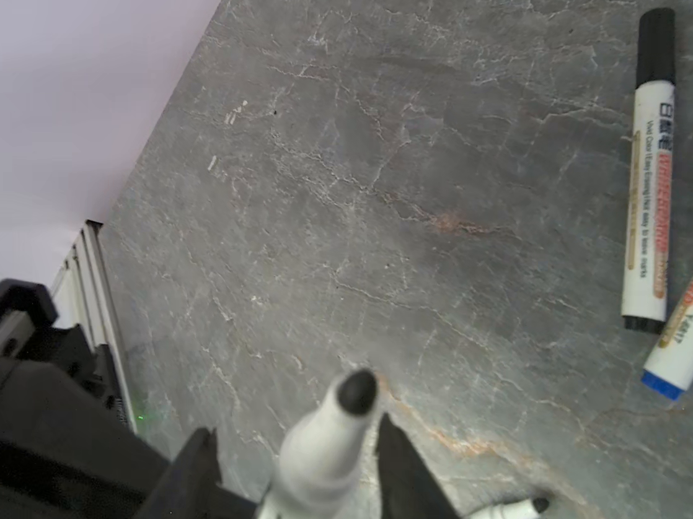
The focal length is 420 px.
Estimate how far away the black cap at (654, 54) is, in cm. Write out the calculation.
Real size ≈ 3.3 cm
Endpoints: (654, 9), (655, 80)
Apparent size = √((655 − 654)² + (80 − 9)²) = 71 px
Distance from the camera = focal length × real size ÷ apparent size = 420 × 3.3 ÷ 71 = 19.5 cm
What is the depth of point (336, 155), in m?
0.33
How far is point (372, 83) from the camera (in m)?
0.32
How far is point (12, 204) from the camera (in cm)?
57.2
